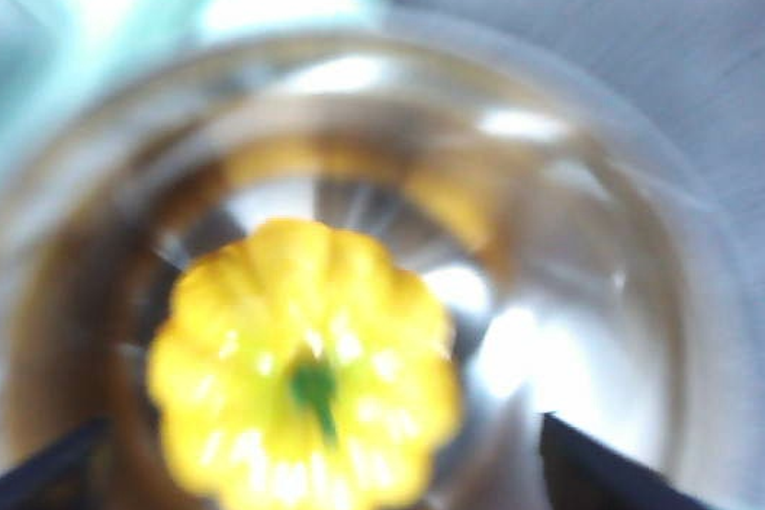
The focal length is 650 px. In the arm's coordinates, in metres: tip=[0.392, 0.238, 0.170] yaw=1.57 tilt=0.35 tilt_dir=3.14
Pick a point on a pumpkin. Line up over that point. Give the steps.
Pumpkin: at (305, 395)
Where the gripper would land: (326, 402)
Error right in the picture ≈ -0.005 m
Error up in the picture ≈ 0.002 m
Picture right, in the arm's axes = (cos(yaw), sin(yaw)) = (cos(1.57), sin(1.57)) = (0.001, 1.000)
Picture up, in the arm's axes = (-sin(yaw), cos(yaw)) = (-1.000, 0.001)
Move = error right · picture right + error up · picture up = -0.005 · (0.001, 1.000) + 0.002 · (-1.000, 0.001) = (-0.002, -0.005) m
Target = tip + move = (0.392, 0.238) + (-0.002, -0.005) = (0.390, 0.233) m
Length of the move = √((-0.002)² + (-0.005)²) = 0.005 m
Lined up before the move (within 0.02 m)? 0.005 < 0.02, so yes
